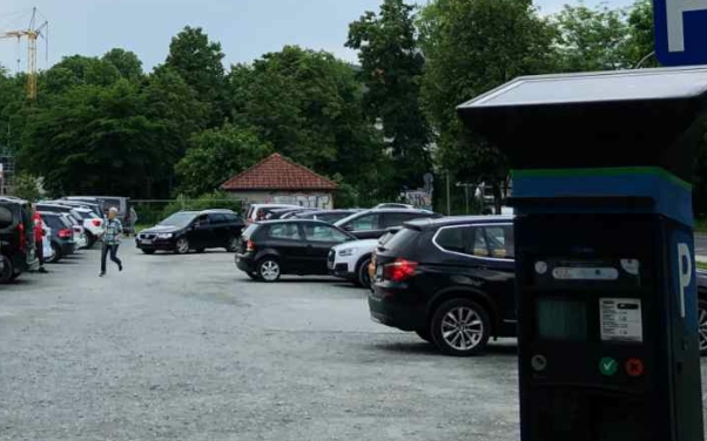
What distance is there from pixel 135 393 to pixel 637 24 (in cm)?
6314

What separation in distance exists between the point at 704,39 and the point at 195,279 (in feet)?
85.0

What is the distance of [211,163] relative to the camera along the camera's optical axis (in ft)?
249

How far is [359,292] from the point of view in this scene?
25.8 m

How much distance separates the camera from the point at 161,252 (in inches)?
1712

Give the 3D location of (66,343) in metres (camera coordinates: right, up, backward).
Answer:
(-3.75, -1.60, -15.94)

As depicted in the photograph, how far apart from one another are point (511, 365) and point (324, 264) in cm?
1518

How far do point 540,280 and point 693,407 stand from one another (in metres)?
0.67

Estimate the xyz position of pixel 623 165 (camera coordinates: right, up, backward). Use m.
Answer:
(0.87, 0.18, -3.91)

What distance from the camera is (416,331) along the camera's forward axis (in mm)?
15394

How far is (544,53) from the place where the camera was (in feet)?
182

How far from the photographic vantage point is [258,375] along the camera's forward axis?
42.6ft

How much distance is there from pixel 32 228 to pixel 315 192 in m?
38.7

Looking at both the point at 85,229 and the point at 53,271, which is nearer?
the point at 53,271

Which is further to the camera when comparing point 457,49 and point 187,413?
point 457,49

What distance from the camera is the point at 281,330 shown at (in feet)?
58.2

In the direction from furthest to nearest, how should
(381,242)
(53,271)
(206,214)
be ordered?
(206,214) > (53,271) > (381,242)

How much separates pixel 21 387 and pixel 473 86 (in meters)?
43.5

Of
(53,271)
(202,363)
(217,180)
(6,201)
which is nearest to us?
(202,363)

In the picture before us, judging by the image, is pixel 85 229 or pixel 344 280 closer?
pixel 344 280

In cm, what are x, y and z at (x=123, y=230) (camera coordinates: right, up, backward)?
(-1191, -53, -6358)

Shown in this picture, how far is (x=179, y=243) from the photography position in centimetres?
4267

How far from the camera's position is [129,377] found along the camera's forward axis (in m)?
12.8
